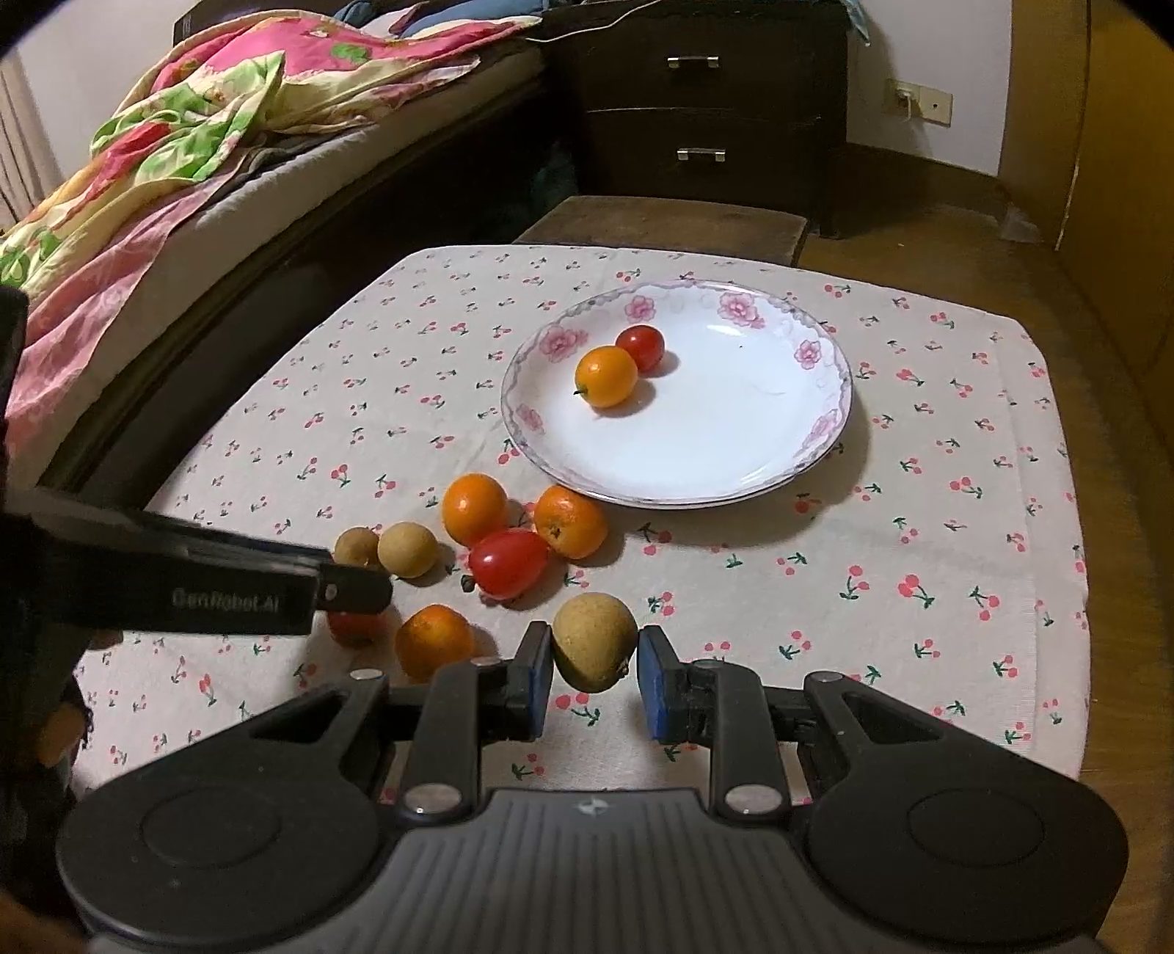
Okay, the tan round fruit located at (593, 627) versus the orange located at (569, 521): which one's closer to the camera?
The tan round fruit.
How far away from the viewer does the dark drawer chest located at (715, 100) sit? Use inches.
30.6 inches.
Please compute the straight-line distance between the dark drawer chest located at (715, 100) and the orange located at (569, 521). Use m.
0.960 meters.
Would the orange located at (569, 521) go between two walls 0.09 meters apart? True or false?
True.
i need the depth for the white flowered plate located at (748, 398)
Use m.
0.294 meters.
